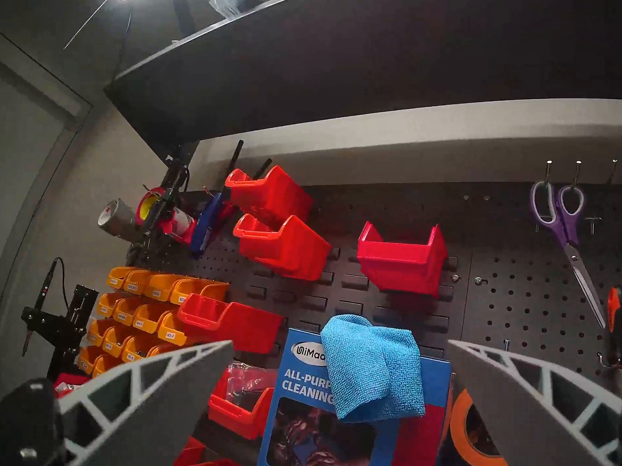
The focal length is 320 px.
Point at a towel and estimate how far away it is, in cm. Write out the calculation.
Pixel: (373, 362)
Opposite edges: (328, 371), (420, 361)
Apparent span = sqrt((420 - 328)**2 + (371 - 361)**2) = 93 px
Physical span ~ 8.7 cm
Distance = focal length * physical span / apparent span = 320 * 8.7 / 93 = 29.9 cm
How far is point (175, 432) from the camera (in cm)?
7.6
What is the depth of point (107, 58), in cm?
176.6
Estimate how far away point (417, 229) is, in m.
0.568
